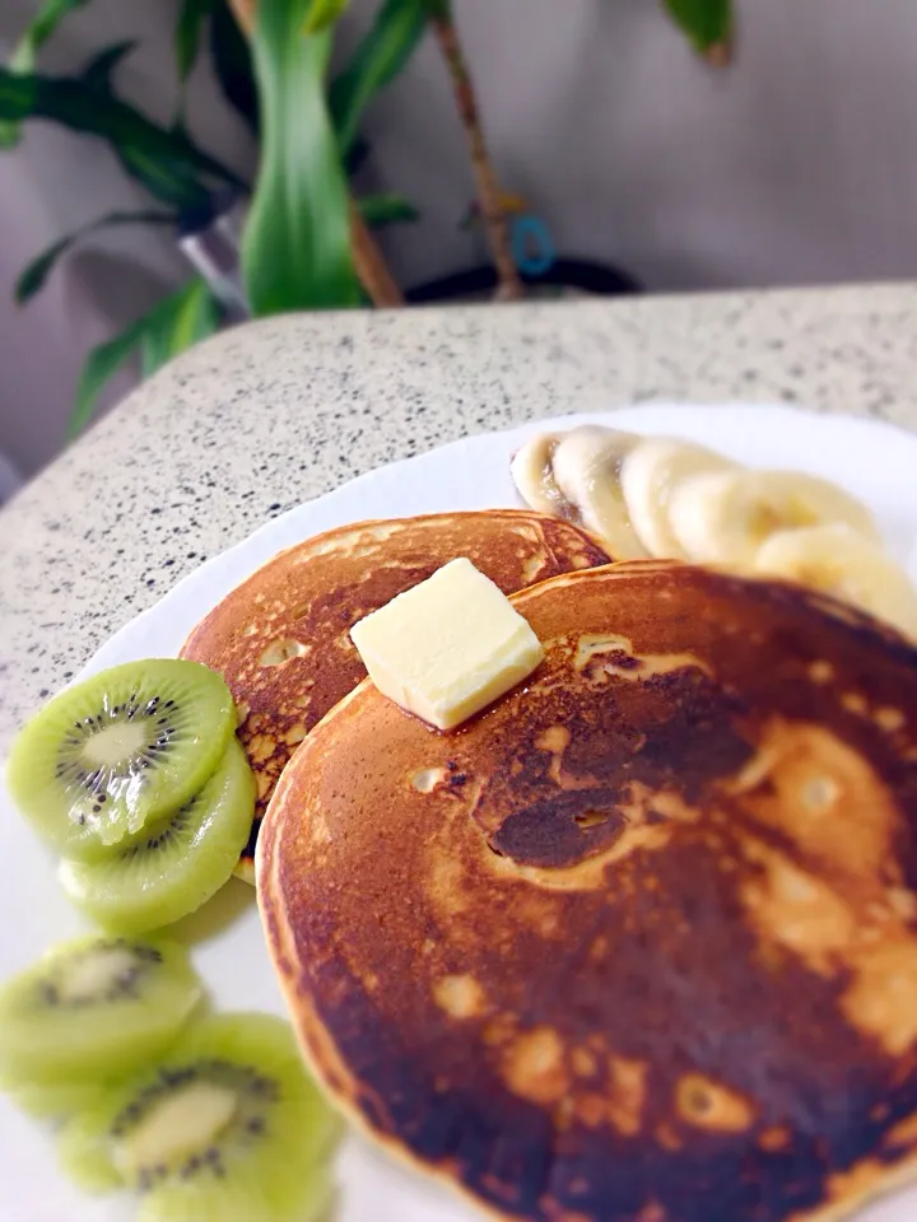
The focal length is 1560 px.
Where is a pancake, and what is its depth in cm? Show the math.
Position in the image: (341, 589)
Edge pixels: (231, 689), (536, 513)
Apparent size = sqrt((536 - 231)^2 + (689 - 513)^2) = 352 px
True size: about 8.0 cm
Distance = focal length * true size / apparent size = 1560 * 8.0 / 352 = 35.5 cm
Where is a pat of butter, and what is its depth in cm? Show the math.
Position in the image: (447, 646)
Edge pixels: (361, 656), (534, 633)
Apparent size = sqrt((534 - 361)^2 + (656 - 633)^2) = 175 px
True size: about 3.4 cm
Distance = focal length * true size / apparent size = 1560 * 3.4 / 175 = 30.3 cm
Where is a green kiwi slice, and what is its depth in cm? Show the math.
Position in the image: (120, 752)
Edge pixels: (26, 816), (224, 684)
Apparent size = sqrt((224 - 26)^2 + (816 - 684)^2) = 238 px
True size: about 5.0 cm
Distance = focal length * true size / apparent size = 1560 * 5.0 / 238 = 32.8 cm
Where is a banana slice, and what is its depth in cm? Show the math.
Position in the image: (755, 513)
Edge pixels: (669, 518), (862, 505)
Apparent size = sqrt((862 - 669)^2 + (518 - 505)^2) = 193 px
True size: about 3.5 cm
Distance = focal length * true size / apparent size = 1560 * 3.5 / 193 = 28.3 cm
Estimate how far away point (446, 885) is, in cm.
29.2
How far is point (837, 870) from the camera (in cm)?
26.7
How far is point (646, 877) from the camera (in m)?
0.277
